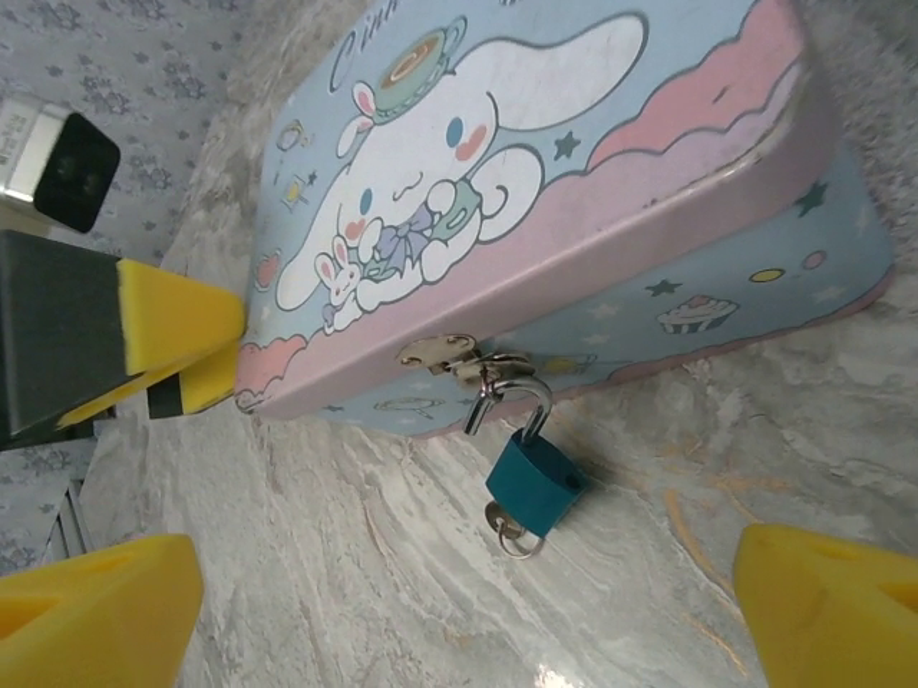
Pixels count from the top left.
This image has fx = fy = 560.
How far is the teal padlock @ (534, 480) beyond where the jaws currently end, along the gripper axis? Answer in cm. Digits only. 5.2
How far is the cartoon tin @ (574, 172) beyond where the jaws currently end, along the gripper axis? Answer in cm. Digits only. 3.2
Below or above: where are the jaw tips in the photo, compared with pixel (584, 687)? above
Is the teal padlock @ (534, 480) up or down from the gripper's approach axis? down
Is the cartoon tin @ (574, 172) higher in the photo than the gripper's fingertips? yes
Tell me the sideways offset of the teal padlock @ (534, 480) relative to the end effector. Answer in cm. 1.9 right
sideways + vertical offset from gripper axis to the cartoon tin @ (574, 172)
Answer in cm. 1.8 right, 5.7 up
